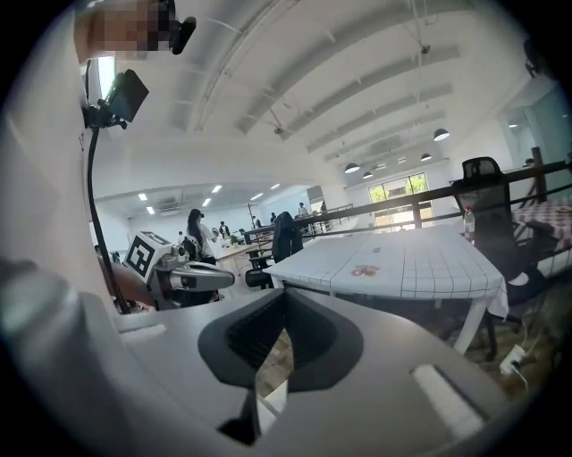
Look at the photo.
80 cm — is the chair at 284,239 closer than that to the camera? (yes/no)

no

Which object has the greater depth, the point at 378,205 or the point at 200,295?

the point at 378,205

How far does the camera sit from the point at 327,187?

502 cm

